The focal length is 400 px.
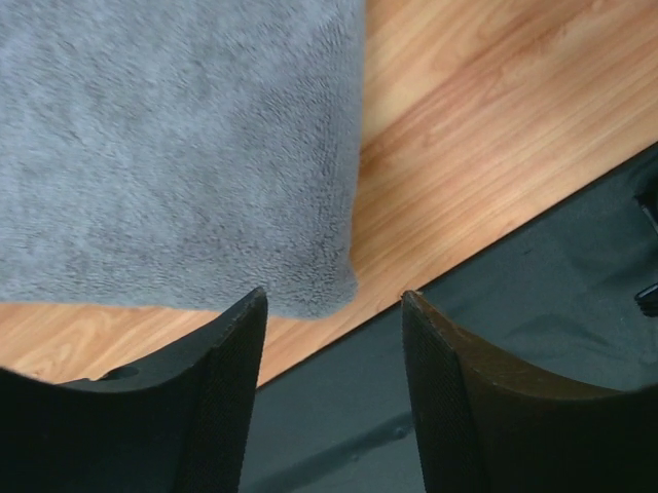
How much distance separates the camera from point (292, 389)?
21.3 centimetres

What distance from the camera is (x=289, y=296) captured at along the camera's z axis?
0.172 metres

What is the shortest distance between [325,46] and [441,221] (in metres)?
0.086

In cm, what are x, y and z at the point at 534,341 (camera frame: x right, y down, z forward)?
(9.0, 4.2, 18.2)

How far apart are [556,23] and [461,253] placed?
0.318 feet

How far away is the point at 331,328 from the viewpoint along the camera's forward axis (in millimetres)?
201

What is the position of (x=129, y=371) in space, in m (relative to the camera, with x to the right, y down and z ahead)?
(-0.041, 0.024, 0.078)

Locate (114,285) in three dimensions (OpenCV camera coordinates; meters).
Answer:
(-0.104, 0.017, 0.186)

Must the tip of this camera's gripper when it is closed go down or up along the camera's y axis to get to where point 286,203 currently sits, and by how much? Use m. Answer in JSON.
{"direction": "up", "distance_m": 0.039}

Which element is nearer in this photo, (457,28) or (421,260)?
(457,28)

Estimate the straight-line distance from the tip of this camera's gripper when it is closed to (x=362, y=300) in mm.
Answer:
47

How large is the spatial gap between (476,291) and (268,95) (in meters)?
0.123

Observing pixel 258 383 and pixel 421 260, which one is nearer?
pixel 421 260

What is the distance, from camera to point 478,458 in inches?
2.80

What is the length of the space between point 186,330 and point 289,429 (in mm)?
78

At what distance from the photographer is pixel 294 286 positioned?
0.171 metres

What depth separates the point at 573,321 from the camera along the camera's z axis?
0.177 metres

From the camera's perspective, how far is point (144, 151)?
17.1 cm

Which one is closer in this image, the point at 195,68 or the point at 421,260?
the point at 195,68

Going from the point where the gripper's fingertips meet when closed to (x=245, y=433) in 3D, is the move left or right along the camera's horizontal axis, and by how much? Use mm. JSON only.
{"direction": "left", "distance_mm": 26}

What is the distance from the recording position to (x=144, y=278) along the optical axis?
18.4 cm

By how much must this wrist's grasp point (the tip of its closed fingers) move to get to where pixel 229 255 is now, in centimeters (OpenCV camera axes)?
(-4.5, -1.8, 2.5)

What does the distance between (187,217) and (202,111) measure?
0.151ft

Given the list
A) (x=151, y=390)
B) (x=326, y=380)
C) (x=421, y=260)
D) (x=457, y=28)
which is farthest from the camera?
(x=326, y=380)

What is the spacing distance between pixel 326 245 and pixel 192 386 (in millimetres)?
98

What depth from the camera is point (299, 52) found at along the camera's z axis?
15.1cm

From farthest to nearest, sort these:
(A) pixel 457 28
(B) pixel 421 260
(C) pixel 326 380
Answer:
1. (C) pixel 326 380
2. (B) pixel 421 260
3. (A) pixel 457 28
